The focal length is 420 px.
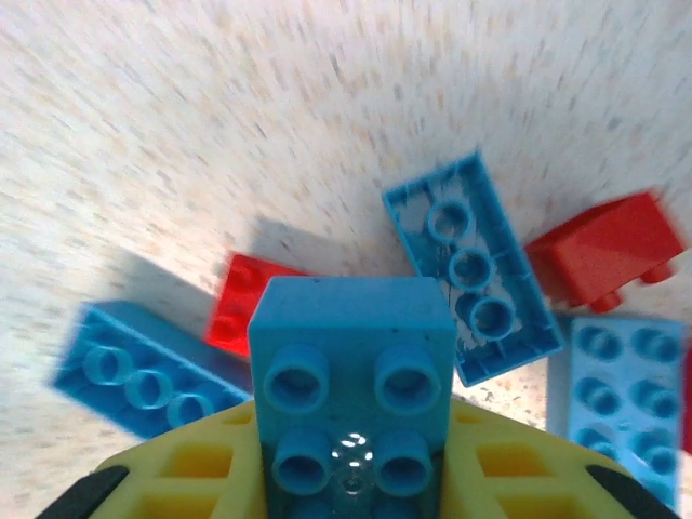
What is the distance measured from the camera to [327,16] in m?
0.154

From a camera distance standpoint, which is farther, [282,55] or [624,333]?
[282,55]

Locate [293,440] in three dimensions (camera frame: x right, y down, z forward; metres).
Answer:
(-0.009, 0.028, 0.067)

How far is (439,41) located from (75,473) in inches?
8.36

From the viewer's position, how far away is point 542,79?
0.478 ft

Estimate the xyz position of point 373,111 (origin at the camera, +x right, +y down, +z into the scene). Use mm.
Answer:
(9, -55, 152)

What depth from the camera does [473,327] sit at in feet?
0.416

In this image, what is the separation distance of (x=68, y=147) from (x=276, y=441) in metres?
0.155

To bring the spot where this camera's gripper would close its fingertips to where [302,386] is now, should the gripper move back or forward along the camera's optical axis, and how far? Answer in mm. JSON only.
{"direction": "back", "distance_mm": 26}

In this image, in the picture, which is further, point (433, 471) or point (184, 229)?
point (184, 229)

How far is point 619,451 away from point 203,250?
0.151 m

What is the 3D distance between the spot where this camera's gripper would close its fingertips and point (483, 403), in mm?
73

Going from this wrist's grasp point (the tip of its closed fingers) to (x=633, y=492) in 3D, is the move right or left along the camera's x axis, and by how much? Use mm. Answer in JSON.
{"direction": "right", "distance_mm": 37}

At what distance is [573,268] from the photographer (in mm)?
116

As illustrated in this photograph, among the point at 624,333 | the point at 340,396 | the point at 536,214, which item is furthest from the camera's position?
the point at 536,214

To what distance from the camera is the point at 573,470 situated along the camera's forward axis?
61 millimetres

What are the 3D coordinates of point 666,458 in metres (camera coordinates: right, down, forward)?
(0.093, 0.057, 0.123)

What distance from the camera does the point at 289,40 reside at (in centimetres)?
15.5

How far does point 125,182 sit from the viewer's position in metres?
0.161

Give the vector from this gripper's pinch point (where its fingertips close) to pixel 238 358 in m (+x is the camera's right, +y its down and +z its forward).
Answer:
(-0.041, 0.000, 0.062)

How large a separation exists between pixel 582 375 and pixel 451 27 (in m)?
0.124

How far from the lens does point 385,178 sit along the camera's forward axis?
5.95 inches

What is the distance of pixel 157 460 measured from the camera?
6.5 centimetres

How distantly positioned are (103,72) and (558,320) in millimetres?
190

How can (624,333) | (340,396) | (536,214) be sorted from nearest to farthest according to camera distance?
1. (340,396)
2. (624,333)
3. (536,214)

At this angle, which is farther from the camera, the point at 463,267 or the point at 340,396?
the point at 463,267

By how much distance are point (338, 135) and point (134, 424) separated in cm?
12.0
